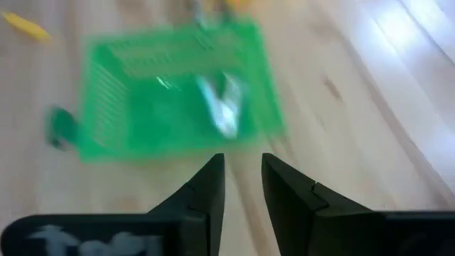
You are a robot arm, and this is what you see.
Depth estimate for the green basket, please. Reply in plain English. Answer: I'd say 9.3in.
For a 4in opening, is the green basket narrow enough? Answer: No
